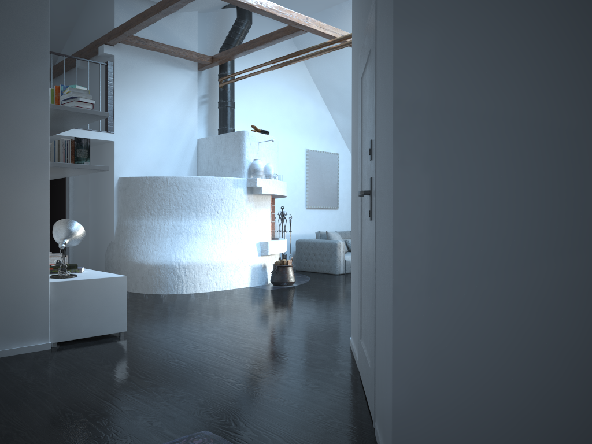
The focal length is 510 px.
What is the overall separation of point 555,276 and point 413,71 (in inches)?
32.7

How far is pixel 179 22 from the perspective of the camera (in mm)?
8154

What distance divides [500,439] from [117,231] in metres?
6.68

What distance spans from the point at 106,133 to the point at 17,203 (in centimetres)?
384

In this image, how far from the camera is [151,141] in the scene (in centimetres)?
783

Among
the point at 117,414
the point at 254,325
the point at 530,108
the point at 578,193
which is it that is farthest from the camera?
the point at 254,325

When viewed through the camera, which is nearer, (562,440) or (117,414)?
(562,440)

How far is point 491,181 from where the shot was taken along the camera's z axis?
63.0 inches

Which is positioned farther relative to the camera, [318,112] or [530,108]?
[318,112]

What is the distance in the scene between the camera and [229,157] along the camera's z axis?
307 inches

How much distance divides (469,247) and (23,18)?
367 centimetres

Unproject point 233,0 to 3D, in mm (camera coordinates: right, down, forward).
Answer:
(-711, -2531, 5868)

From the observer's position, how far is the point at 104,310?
13.8 ft

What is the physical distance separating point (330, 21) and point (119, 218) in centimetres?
517

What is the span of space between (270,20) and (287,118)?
6.04ft

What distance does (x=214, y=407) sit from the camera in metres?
2.70

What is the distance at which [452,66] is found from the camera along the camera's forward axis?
169 cm

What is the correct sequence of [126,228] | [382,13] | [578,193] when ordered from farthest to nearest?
[126,228] → [382,13] → [578,193]

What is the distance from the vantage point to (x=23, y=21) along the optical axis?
3.75 m

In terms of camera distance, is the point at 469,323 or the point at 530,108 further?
the point at 469,323

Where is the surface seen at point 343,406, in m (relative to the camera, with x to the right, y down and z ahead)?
(0.25, 0.98, 2.72)

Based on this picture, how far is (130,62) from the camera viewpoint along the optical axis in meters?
7.58

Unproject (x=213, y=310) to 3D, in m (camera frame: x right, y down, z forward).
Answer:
(-0.90, 0.96, 5.58)
